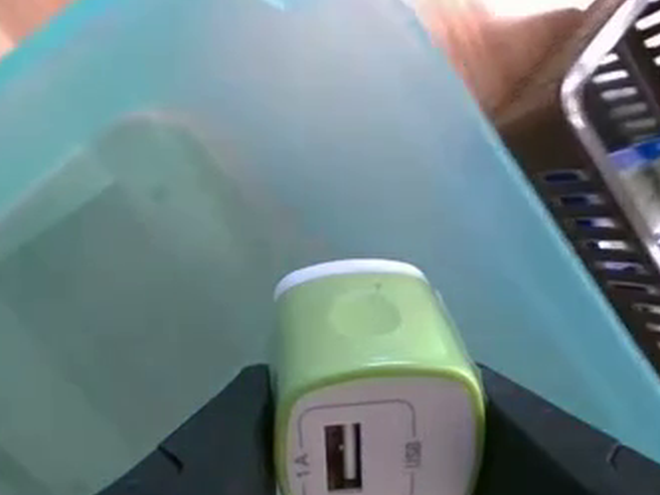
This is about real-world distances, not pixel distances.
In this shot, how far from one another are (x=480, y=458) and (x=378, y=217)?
8.7cm

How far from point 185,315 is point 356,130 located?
0.06 m

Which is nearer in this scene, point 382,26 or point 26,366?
point 26,366

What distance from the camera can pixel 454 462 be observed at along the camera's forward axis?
8.9 centimetres

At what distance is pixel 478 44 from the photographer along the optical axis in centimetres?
18.9

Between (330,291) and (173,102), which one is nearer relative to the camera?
(330,291)

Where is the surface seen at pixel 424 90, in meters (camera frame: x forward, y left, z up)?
(0.177, -0.026, 0.042)

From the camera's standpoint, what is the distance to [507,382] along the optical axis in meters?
0.10

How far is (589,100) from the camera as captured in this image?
20.4 cm

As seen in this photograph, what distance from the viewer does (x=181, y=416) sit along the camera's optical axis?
14.1 centimetres

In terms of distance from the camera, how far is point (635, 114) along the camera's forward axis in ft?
0.70

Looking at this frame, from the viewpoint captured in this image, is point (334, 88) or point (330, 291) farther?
point (334, 88)

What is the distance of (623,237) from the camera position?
0.14m

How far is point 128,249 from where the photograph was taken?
0.14 m

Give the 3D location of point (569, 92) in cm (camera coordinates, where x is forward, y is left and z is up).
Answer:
(12.6, -4.6, 3.0)

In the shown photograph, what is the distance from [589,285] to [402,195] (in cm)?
5.3
